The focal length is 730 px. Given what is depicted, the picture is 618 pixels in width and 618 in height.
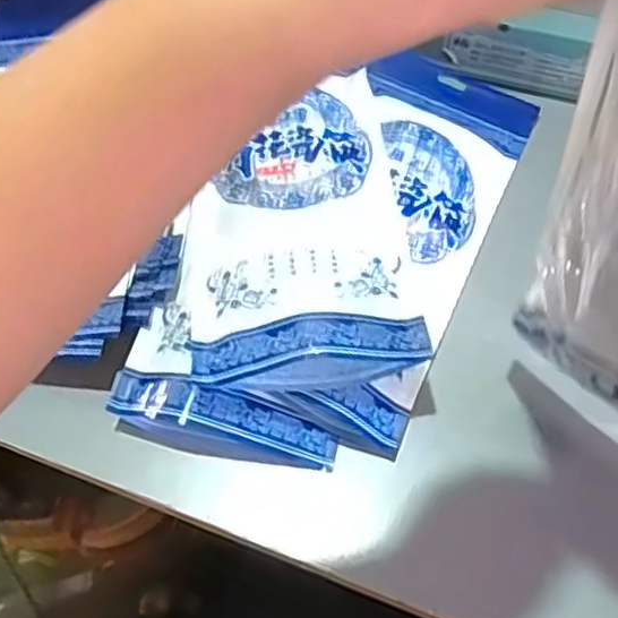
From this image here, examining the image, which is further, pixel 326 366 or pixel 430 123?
pixel 430 123

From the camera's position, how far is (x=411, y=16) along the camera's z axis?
0.147 meters

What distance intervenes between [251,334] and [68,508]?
1.675 ft

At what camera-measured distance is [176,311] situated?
1.591 feet

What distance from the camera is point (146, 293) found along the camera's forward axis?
1.601ft

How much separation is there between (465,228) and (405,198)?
53 millimetres

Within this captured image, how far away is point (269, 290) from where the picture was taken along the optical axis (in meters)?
0.437

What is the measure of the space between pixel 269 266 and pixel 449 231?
14.8cm

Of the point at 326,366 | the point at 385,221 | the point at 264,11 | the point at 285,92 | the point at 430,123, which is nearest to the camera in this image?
the point at 264,11

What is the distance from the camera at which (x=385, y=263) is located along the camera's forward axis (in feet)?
1.520

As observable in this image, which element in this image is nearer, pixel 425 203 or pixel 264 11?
pixel 264 11

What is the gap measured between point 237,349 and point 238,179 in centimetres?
13.2

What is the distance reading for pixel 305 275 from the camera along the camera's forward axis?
44.0 centimetres

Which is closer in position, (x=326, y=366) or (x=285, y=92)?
(x=285, y=92)

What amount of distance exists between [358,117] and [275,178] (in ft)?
0.309

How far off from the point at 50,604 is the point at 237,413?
65.5 centimetres

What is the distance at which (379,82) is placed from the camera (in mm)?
561

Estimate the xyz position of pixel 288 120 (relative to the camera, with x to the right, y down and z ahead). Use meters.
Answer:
(-0.015, -0.139, 0.520)

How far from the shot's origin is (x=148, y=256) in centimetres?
49.9

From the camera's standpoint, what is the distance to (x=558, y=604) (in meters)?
0.409

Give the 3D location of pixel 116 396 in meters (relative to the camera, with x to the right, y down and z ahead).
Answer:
(-0.121, 0.054, 0.463)

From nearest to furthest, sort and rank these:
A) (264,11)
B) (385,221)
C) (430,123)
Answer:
1. (264,11)
2. (385,221)
3. (430,123)

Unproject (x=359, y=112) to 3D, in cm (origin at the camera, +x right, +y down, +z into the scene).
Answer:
(3.8, -15.0, 54.1)
